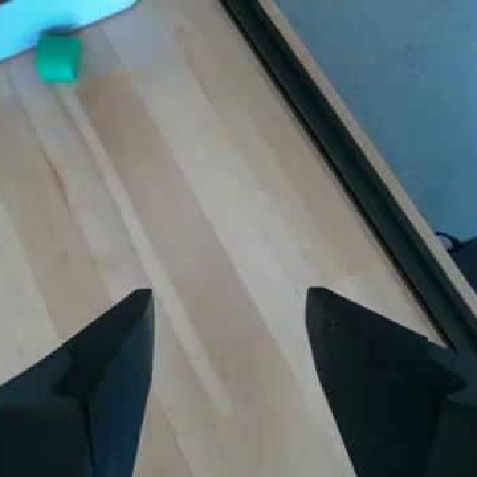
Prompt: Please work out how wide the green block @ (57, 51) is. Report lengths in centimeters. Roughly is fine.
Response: Approximately 4 cm

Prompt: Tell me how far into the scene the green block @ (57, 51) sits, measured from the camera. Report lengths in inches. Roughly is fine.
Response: Approximately 14 in

